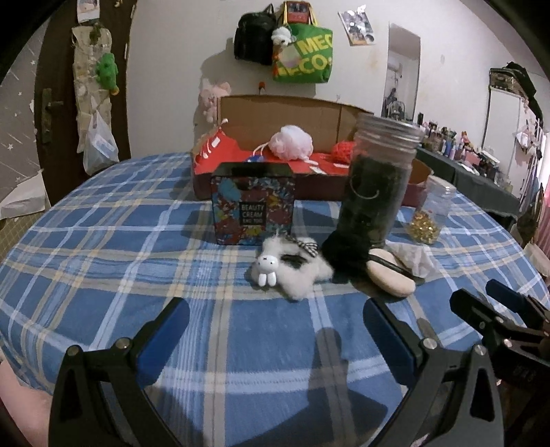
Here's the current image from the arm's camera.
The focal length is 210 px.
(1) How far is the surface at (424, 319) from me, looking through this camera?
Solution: About 12.6 centimeters.
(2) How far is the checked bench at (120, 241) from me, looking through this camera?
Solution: About 17.8 centimeters.
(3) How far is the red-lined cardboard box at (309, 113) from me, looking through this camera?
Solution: About 42.2 centimeters.
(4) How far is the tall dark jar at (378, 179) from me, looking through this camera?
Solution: About 15.0 centimeters.
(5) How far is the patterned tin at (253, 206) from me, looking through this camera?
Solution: About 17.0 centimeters.
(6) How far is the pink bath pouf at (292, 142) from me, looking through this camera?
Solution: About 38.2 centimeters.
